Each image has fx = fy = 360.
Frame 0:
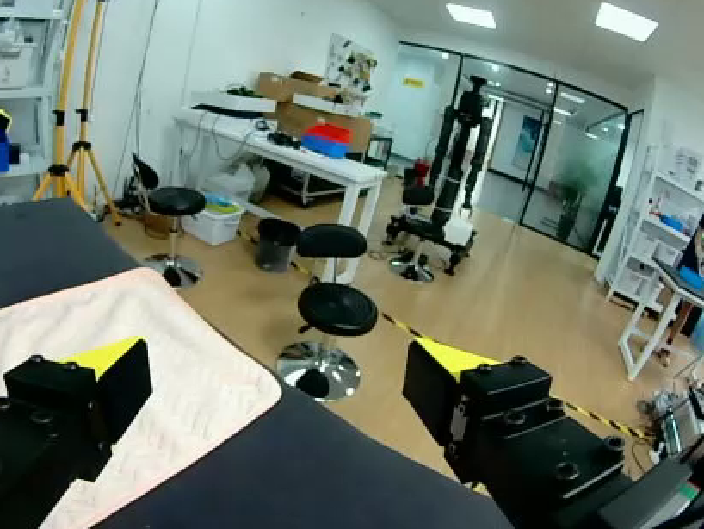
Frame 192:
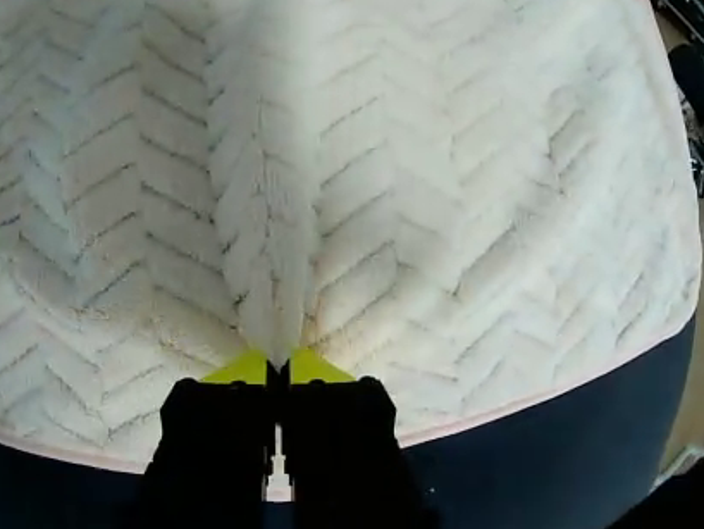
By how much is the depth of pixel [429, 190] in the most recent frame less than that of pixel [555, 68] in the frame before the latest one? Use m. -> 3.18 meters
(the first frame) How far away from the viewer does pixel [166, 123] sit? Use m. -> approx. 2.12 meters
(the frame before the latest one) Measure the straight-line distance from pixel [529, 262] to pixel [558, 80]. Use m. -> approx. 2.15 meters
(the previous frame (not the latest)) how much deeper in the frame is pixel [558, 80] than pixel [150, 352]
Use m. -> approx. 2.92 meters
